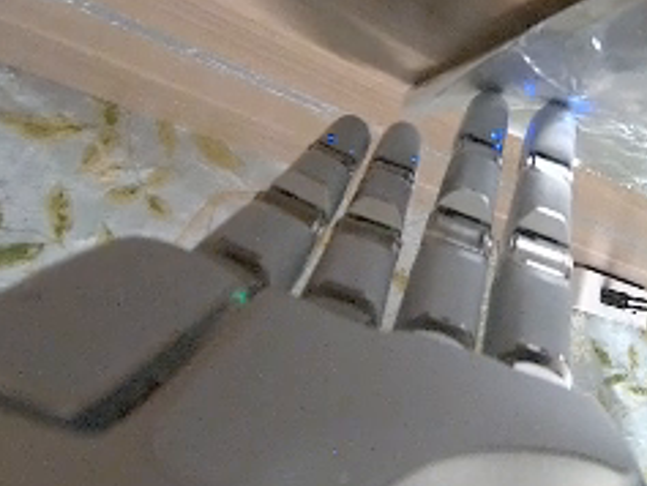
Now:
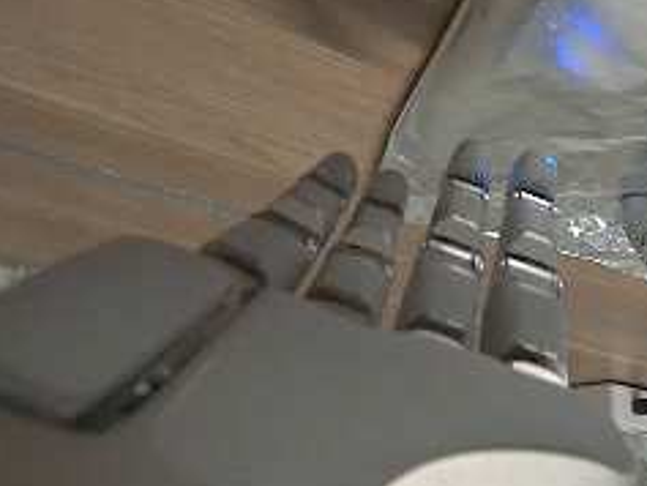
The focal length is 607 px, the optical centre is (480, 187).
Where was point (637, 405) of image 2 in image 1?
[606, 296]
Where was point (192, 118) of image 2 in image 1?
out of view
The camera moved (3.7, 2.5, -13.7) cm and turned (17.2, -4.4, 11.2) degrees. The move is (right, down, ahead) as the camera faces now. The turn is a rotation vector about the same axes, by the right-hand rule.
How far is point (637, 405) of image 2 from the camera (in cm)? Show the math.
In image 1: (606, 296)
Lens distortion: small, but non-square pixels can throw off triangulation
Depth ≈ 77.5 cm
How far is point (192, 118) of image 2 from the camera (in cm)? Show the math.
In image 1: out of view, so can't triangulate
Depth ≈ 28.7 cm
